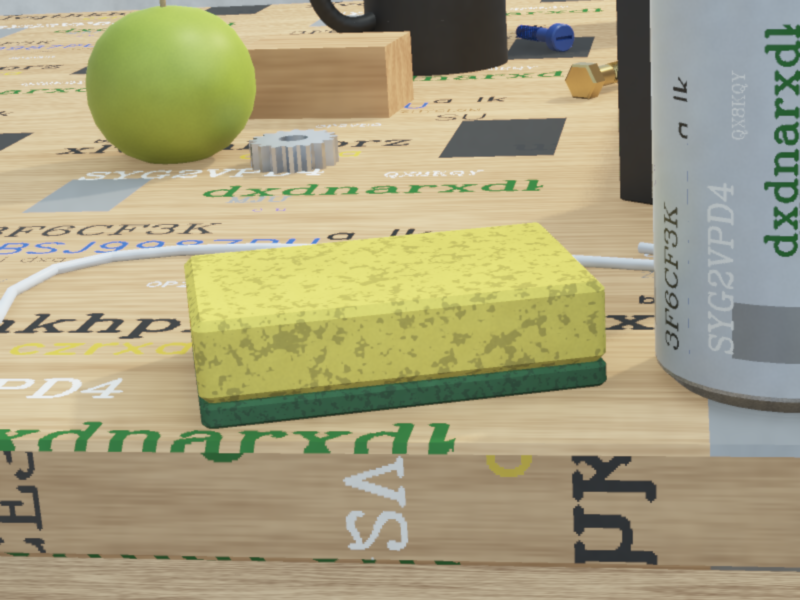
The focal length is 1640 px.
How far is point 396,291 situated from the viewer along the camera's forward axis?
38.3 cm

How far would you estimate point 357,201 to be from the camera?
22.98 inches

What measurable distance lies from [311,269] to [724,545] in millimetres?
122

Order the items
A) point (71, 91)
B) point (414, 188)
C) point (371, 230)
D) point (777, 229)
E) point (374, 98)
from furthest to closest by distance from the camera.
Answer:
point (71, 91) > point (374, 98) > point (414, 188) > point (371, 230) > point (777, 229)

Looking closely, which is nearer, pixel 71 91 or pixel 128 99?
pixel 128 99

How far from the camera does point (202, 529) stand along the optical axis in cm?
37.4

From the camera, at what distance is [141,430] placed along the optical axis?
1.242 feet

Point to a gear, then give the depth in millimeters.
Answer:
(294, 151), 633 millimeters

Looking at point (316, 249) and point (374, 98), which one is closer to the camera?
point (316, 249)

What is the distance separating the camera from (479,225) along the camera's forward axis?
54.1 centimetres

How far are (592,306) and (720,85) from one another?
62 millimetres

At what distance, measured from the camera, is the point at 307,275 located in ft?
1.32

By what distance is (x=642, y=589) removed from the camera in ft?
6.83

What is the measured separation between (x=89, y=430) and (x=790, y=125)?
172 millimetres

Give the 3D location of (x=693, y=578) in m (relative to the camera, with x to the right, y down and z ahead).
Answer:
(0.376, 0.357, 2.102)

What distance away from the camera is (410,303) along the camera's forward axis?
1.233 feet

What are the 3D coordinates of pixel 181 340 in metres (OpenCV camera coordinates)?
(-0.059, 0.011, 0.441)

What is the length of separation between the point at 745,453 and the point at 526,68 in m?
0.52

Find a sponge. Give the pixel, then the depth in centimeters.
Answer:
(391, 324), 37.5 centimeters
